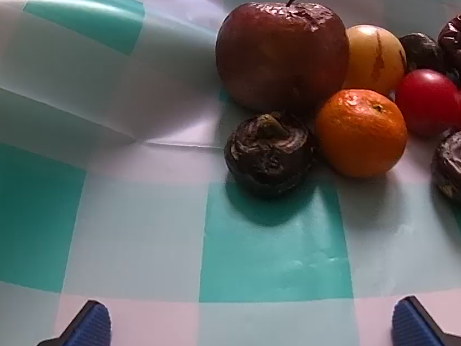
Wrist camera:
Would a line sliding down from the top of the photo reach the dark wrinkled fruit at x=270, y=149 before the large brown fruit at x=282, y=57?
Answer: no
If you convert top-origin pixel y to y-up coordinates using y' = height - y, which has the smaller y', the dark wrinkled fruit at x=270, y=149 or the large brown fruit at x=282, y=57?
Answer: the dark wrinkled fruit
